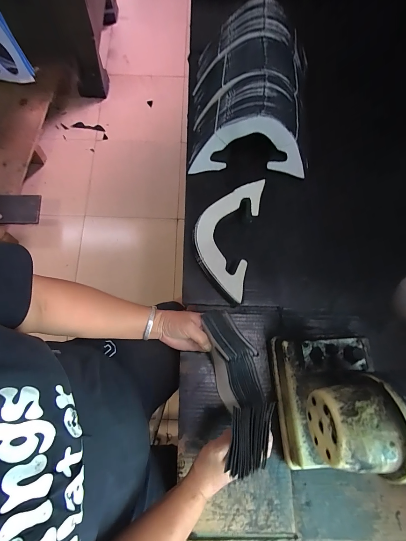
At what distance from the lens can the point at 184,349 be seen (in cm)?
45.6

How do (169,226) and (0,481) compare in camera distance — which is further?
(169,226)

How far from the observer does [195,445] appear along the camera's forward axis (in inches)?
16.66

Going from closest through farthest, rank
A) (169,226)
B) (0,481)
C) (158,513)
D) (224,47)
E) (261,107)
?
1. (0,481)
2. (158,513)
3. (261,107)
4. (224,47)
5. (169,226)

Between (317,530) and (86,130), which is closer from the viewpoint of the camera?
(317,530)

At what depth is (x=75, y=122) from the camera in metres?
1.668

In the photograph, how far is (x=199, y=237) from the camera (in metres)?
0.533

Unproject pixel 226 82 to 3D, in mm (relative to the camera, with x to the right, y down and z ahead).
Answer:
(44, -381, 610)

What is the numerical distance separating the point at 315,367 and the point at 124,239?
129.0 cm

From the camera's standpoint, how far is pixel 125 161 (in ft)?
5.311

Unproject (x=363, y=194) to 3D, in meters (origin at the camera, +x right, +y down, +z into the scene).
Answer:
(0.328, -0.148, 0.595)

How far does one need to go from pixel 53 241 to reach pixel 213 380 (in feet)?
4.379

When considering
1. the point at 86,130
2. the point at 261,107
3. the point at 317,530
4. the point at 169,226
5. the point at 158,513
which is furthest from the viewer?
the point at 86,130

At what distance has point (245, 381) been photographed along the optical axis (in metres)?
0.443

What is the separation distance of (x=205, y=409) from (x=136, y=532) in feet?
0.662

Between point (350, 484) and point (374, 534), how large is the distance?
0.077 metres

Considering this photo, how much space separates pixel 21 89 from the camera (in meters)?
1.479

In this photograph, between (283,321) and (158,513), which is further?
(283,321)

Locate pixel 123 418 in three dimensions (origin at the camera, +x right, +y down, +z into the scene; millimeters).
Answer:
(-115, 215, 340)

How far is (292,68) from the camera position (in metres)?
0.620

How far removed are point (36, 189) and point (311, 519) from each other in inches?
73.92

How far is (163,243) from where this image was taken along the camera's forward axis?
1.445 metres

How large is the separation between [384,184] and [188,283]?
1.449 ft
